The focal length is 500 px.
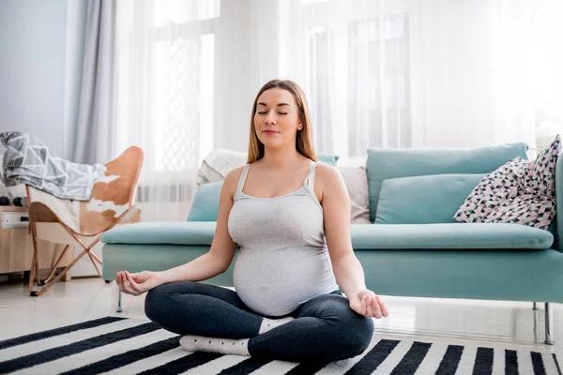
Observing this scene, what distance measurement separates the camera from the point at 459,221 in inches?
91.6

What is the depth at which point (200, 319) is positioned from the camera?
1.40 meters

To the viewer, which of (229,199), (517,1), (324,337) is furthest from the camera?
(517,1)

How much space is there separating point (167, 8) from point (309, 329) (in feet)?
11.9

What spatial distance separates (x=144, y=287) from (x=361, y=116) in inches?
92.2

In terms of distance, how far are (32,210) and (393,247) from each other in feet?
7.20

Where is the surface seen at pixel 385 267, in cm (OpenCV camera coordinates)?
(40, 31, 194)

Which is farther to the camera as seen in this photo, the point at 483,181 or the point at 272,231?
the point at 483,181

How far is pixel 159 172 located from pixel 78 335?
249cm

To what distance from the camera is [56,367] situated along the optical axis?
1.32 m

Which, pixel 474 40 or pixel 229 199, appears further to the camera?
pixel 474 40

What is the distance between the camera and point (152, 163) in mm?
4152

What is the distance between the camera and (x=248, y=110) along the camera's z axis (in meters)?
3.90

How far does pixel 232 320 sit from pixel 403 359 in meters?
0.51

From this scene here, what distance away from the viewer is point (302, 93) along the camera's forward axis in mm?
1586

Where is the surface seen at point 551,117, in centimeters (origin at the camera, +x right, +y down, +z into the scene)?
(163, -42, 304)

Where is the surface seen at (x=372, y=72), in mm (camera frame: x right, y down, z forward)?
(623, -783, 3428)

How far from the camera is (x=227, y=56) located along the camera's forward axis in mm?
3971

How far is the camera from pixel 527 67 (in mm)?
3025

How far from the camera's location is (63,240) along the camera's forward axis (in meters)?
3.14

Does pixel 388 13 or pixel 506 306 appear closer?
pixel 506 306

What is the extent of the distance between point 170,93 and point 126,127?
522 mm

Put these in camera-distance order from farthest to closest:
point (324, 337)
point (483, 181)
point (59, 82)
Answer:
point (59, 82) > point (483, 181) > point (324, 337)
